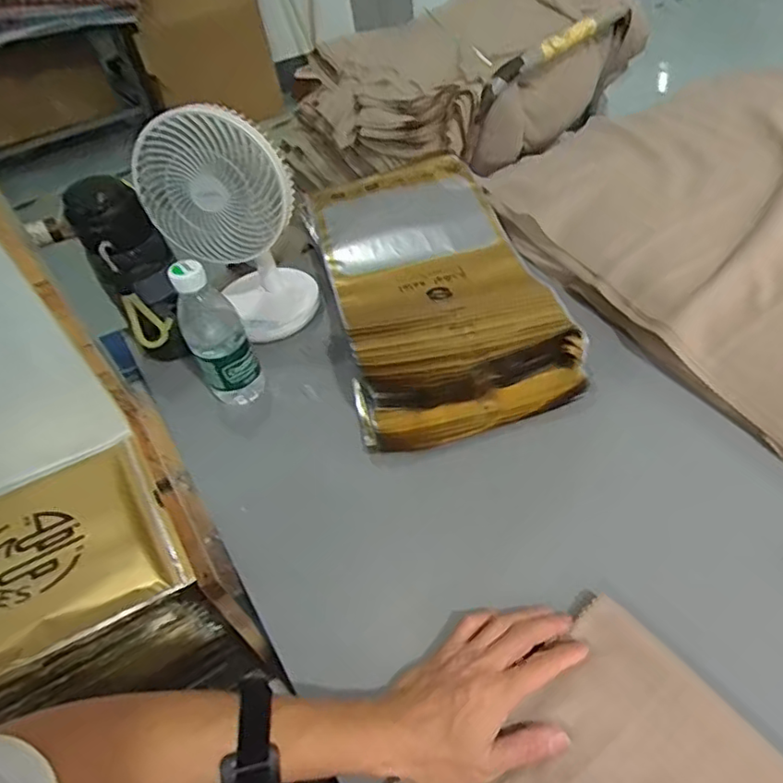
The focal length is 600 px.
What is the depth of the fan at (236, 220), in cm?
69.6
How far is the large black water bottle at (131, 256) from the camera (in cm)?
68.4
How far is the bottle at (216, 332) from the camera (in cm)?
65.7
